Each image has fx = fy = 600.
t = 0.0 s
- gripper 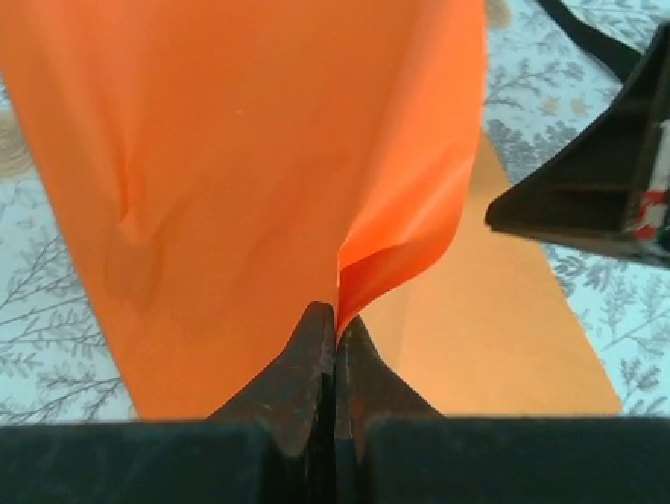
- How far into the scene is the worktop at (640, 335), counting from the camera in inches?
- Judging by eye, the worktop at (640, 335) is 16.6 inches from the camera.
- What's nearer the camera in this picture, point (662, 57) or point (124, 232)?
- Of the two, point (662, 57) and point (124, 232), the one nearest the camera is point (662, 57).
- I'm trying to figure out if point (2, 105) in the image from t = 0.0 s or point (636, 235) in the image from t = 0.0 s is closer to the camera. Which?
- Depth-wise, of point (2, 105) in the image from t = 0.0 s and point (636, 235) in the image from t = 0.0 s, the nearer is point (636, 235) in the image from t = 0.0 s.
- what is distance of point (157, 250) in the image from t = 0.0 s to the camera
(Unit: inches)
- Point (157, 250) in the image from t = 0.0 s appears at a camera distance of 12.0 inches.
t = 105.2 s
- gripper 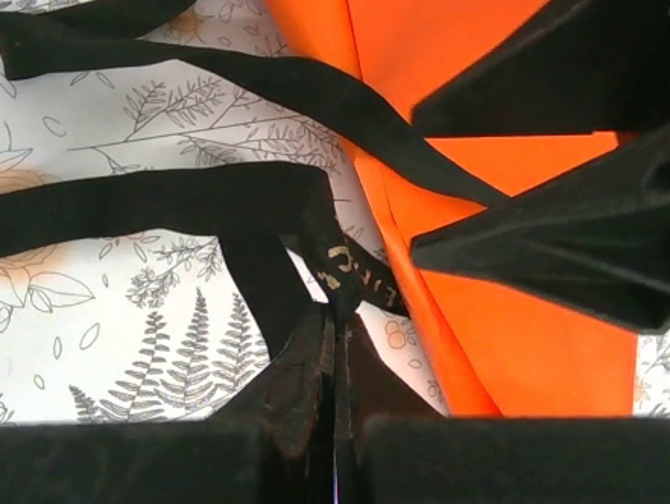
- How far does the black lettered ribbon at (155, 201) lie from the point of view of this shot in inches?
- The depth at the black lettered ribbon at (155, 201) is 10.4 inches.
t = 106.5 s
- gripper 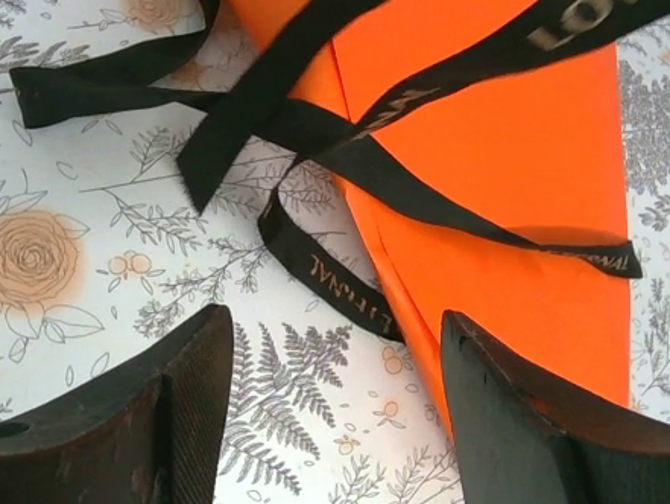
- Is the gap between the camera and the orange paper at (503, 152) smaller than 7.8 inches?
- nope
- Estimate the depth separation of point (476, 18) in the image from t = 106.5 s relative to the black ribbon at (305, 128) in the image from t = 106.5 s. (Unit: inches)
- From the camera, point (476, 18) in the image from t = 106.5 s is more distant than the black ribbon at (305, 128) in the image from t = 106.5 s by 2.8 inches.
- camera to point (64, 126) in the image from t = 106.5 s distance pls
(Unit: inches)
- The distance from the camera to point (64, 126) in the image from t = 106.5 s is 10.9 inches.
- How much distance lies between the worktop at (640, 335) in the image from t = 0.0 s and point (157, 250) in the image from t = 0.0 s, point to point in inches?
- The 3D distance between the worktop at (640, 335) in the image from t = 0.0 s and point (157, 250) in the image from t = 0.0 s comes to 13.1 inches.
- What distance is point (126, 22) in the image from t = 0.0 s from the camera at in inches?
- Measured from the camera, point (126, 22) in the image from t = 0.0 s is 12.9 inches away.
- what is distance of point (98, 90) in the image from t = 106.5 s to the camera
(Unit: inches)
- Point (98, 90) in the image from t = 106.5 s has a depth from the camera of 10.9 inches.
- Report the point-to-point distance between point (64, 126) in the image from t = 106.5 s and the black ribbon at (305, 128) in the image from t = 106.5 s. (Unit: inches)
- Point (64, 126) in the image from t = 106.5 s and the black ribbon at (305, 128) in the image from t = 106.5 s are 4.5 inches apart.
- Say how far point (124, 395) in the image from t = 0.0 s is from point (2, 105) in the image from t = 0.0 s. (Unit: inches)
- Point (124, 395) in the image from t = 0.0 s and point (2, 105) in the image from t = 0.0 s sit about 6.6 inches from each other.
